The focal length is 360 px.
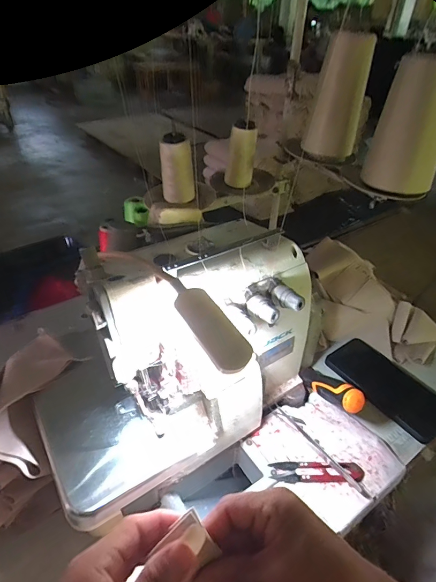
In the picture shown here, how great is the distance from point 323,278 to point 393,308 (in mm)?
119

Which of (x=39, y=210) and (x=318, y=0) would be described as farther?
(x=39, y=210)

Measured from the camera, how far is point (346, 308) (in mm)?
568

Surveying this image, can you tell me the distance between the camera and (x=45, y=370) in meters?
0.393

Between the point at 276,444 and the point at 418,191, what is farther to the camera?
the point at 418,191

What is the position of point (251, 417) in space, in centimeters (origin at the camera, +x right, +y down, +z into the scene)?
(4.0, 15.0, 43.2)

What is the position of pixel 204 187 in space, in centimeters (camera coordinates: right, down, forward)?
(-2.4, -18.5, 65.1)

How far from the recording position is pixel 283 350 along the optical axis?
46.0 cm

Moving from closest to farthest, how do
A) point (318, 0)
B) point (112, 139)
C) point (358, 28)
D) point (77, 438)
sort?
point (77, 438)
point (358, 28)
point (318, 0)
point (112, 139)

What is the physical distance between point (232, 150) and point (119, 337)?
17.93 inches

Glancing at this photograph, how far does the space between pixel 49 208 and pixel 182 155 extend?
2025 mm

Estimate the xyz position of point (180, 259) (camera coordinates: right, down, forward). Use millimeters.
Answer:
(-39, -33, 380)

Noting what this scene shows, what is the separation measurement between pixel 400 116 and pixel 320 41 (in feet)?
0.588

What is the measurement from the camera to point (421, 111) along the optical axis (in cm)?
46.8

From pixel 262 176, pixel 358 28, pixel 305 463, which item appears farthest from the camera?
pixel 262 176

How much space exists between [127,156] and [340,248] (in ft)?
7.048

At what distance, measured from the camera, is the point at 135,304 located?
1.011 feet

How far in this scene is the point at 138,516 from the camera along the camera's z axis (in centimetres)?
22.8

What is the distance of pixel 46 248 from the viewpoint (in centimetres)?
114.1

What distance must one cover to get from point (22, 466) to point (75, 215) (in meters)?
2.047

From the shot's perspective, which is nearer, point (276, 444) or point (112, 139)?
point (276, 444)

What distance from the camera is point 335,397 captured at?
447mm

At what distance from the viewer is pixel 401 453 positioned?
0.448 m
